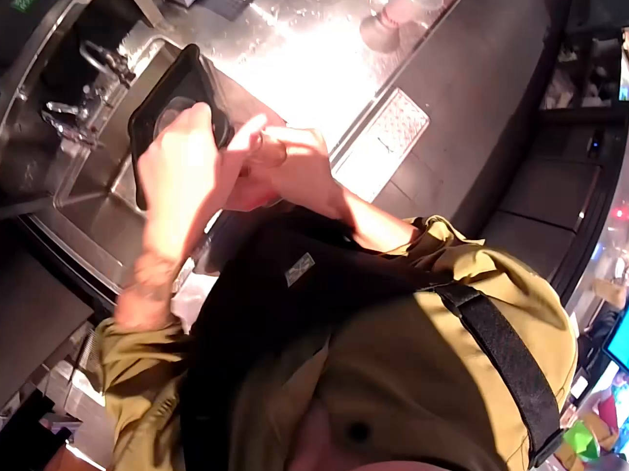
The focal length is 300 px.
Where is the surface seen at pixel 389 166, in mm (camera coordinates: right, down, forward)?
(364, -332, 1393)

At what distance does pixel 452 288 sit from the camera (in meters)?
0.226

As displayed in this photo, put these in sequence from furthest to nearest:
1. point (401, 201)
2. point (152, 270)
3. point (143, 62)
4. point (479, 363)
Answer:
point (401, 201) → point (143, 62) → point (152, 270) → point (479, 363)

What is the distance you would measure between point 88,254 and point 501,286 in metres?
0.700

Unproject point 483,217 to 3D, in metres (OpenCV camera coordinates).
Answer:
(0.941, -0.104, 1.473)

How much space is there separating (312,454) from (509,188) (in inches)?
69.72

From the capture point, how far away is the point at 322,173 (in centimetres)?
30.8

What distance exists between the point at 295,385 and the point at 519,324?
0.522ft

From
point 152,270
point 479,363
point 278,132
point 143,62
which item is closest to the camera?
point 479,363

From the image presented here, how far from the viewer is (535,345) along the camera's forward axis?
0.153 meters

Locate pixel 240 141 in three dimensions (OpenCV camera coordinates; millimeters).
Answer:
(-63, -83, 247)

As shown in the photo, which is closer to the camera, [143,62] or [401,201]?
[143,62]

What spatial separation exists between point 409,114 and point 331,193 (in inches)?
51.34

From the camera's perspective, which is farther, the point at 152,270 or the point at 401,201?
the point at 401,201

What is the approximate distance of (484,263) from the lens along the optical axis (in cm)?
22.7

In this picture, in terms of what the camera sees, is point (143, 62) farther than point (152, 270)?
Yes

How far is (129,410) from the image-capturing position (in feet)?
0.622

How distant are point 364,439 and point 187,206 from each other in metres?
0.210

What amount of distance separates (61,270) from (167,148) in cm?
55.6

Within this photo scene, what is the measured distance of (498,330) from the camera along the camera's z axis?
6.77 inches

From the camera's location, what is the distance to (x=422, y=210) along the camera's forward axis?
1.396 metres

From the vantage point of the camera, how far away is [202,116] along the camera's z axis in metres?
0.229

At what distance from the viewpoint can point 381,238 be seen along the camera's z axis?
1.188ft
